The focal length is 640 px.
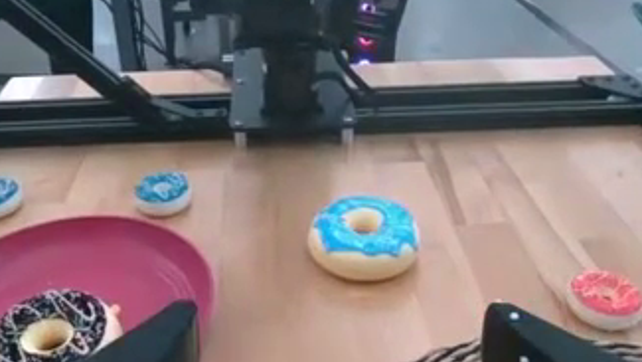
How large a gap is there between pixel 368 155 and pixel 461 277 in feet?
0.656

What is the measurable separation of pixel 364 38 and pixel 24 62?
2.301 m

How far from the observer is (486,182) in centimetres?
59.4

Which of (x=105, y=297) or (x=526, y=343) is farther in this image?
(x=105, y=297)

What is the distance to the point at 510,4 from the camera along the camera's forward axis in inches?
151.31

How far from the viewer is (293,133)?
0.645 m

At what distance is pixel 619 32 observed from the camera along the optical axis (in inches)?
136.12

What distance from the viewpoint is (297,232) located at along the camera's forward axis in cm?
52.6

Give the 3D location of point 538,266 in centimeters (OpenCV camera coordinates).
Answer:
(16.4, 6.5, 48.9)

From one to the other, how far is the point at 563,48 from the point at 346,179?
295.3cm

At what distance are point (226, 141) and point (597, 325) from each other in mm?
399

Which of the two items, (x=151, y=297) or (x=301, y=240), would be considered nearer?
(x=151, y=297)

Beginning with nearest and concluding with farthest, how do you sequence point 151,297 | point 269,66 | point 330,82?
point 151,297 < point 269,66 < point 330,82

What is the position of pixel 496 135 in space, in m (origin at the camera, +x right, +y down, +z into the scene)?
(0.180, -0.045, 0.676)

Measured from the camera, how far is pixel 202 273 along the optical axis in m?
0.443

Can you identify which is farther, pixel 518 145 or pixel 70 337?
pixel 518 145

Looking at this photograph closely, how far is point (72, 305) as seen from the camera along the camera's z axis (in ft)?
1.294

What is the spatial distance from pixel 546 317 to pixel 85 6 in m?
1.943

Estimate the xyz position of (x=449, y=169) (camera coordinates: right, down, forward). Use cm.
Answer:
(12.0, -1.0, 61.6)

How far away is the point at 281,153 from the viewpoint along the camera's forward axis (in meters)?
0.646

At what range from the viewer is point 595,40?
3.377 m

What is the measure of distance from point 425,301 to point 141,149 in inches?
13.83

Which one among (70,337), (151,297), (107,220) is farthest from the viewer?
(107,220)
